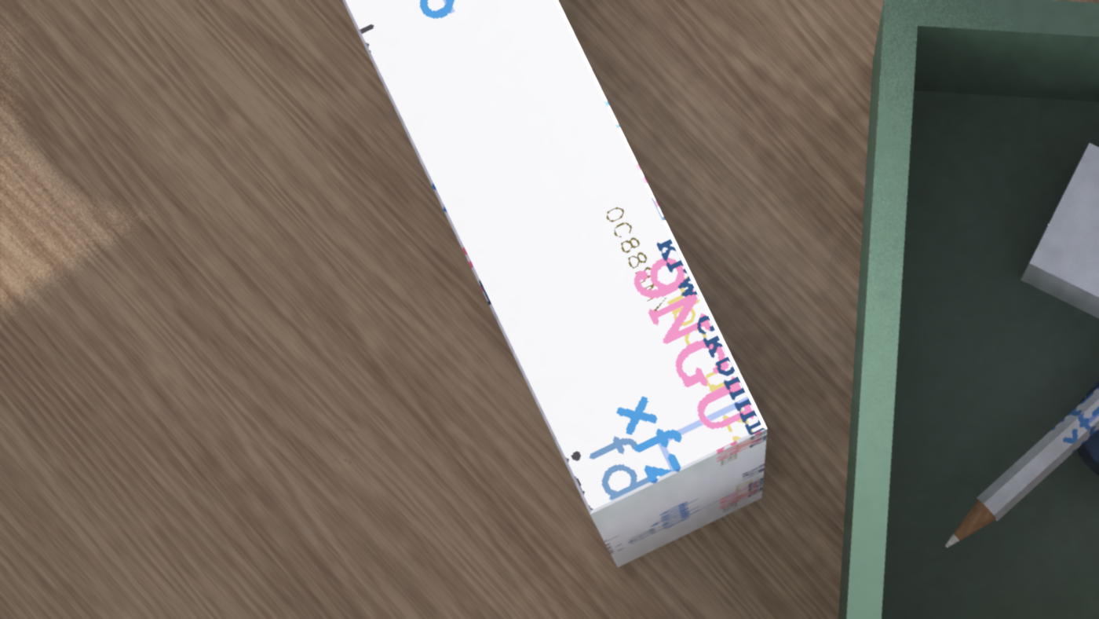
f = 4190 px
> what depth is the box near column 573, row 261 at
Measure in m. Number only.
1.14
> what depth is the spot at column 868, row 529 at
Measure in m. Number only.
1.27
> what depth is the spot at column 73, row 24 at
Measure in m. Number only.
1.42
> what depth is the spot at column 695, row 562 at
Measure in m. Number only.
1.39
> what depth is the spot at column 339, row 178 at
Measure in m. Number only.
1.41
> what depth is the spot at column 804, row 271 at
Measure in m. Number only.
1.40
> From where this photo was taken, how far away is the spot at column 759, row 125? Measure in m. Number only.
1.40
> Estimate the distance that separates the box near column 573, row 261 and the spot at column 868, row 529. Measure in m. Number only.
0.18
